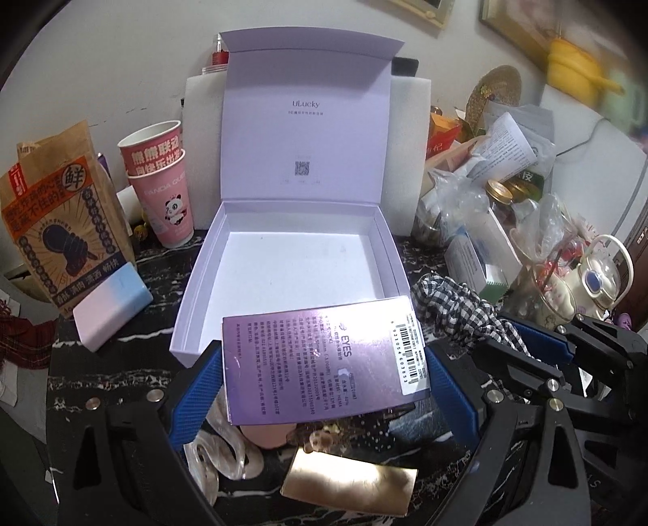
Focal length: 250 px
- Need depth of the gold card at (348, 482) from the camera. [millimetres] No need to be exact. Write numbers in words.
- one hundred thirty-seven millimetres
- What's the straight distance from the flat purple carton at (320, 360) over to the open lilac gift box at (227, 227)? [millimetres] No need to be exact. Write numbers in words.
- two hundred ninety-five millimetres
- Of the two, the flat purple carton at (320, 360) and the open lilac gift box at (227, 227), which one is farther back?
- the open lilac gift box
- the depth at point (388, 272)? [millimetres] No need to be exact. Write numbers in words.
- two hundred ninety-six millimetres
- How far are point (171, 225) and the gold card at (348, 482) from each other? [millimetres] No need to be exact. Write numbers in words.
- three hundred sixty millimetres
- Which would the camera see as farther away: point (171, 225) or point (156, 136)?
- point (171, 225)
